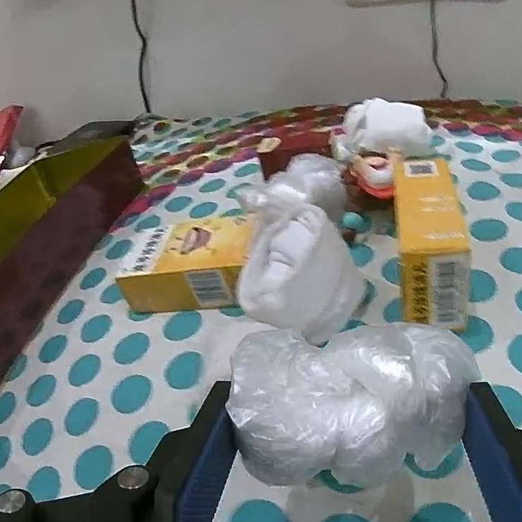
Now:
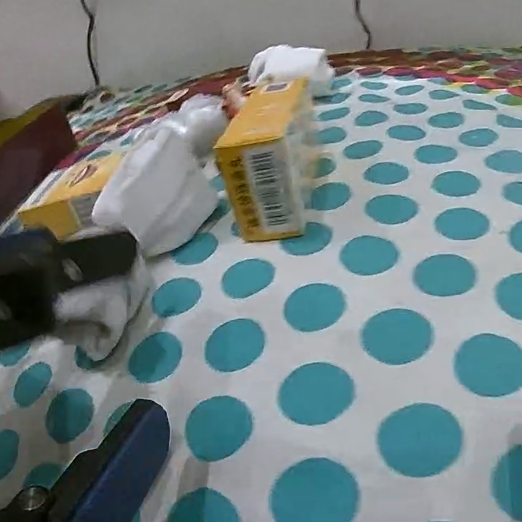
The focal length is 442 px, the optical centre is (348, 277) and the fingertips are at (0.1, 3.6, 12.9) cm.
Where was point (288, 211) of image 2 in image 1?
[458, 311]
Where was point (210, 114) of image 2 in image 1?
[326, 180]
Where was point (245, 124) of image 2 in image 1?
[421, 225]
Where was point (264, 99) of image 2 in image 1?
[417, 186]
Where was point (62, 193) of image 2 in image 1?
[175, 262]
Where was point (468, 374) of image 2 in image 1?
out of view
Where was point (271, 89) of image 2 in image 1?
[415, 170]
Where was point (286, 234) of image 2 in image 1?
[451, 330]
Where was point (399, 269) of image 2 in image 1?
out of view
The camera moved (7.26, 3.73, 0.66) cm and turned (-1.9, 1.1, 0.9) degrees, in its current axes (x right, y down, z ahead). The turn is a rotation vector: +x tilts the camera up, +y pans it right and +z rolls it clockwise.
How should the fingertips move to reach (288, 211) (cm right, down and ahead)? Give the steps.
Same point in image 1: (458, 311)
Lens distortion: small
Corrected for the turn = (458, 311) rotated by (1.9, -1.1, -0.9) degrees = (449, 295)
Shift in x = 449 - 288 = 161 px
Pixels from centre = 449 - 348 = 101 px
Depth = (focal length * move right - pixels from centre * move ahead) / shift = (442 * 7.26 - 101 * 0.66) / 161 = (3208.92 - 66.66) / 161 = 3142.26 / 161 = 19.5 cm
Right of the camera = (x - centre x) * depth / focal length = (288 - 348) * 19.5 / 442 = -2.6 cm
Down from the camera = (y - centre y) * depth / focal length = (211 - 277) * 19.5 / 442 = -2.9 cm
Offset = (right, down, depth) - fingertips = (-2.6, -2.9, 19.5) - (0.1, 3.6, 12.9) = (-2.7, -6.5, 6.6) cm
If I closed now, would that point be between the fingertips? no
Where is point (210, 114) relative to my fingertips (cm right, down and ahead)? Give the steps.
Same point in image 1: (326, 180)
Lens distortion: too large to triangulate
Depth: about 27.2 cm
Right of the camera: about -9.3 cm
Down from the camera: about -10.9 cm
Offset = (right, down, depth) - fingertips = (-9.3, -10.9, 27.2) - (0.1, 3.6, 12.9) = (-9.4, -14.5, 14.3) cm
If I closed now, would that point be between the fingertips? no
